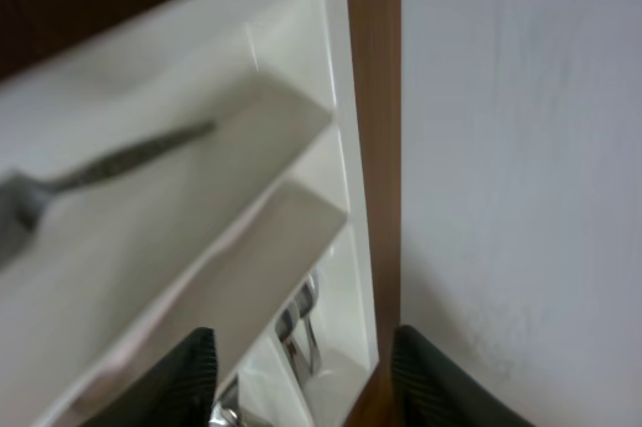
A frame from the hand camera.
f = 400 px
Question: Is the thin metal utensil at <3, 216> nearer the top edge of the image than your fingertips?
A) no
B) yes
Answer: B

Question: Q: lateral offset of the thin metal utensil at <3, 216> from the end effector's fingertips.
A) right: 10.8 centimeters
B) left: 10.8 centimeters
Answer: B

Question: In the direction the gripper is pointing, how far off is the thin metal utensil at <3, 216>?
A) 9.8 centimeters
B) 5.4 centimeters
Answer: B

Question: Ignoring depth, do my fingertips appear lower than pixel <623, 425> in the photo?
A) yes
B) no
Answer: B

